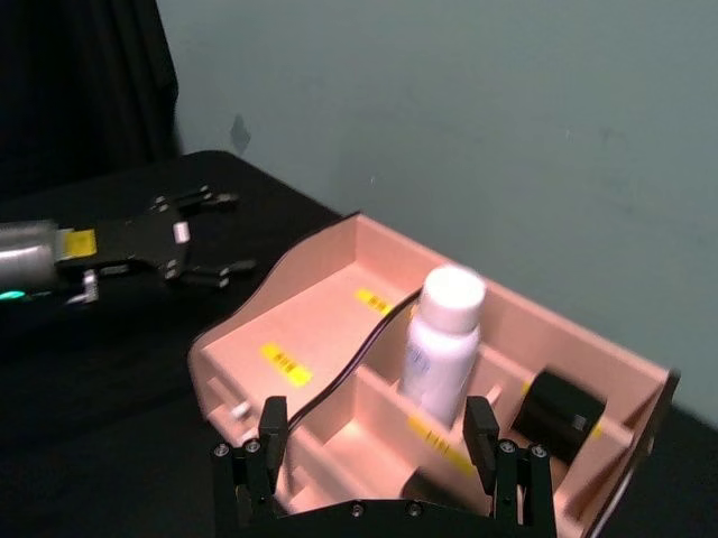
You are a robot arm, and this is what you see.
Query: Is the point at (106, 89) farther from the camera than the small black block at (558, 413), or is it the other way around?
Result: The point at (106, 89)
Query: Hey, which is nearer the camera, the pale label at (432, 368) or the point at (291, 363)?
Result: The pale label at (432, 368)
Query: Estimate the distance from the camera to the point at (368, 204). [inches]
Result: Approximately 25.3 inches
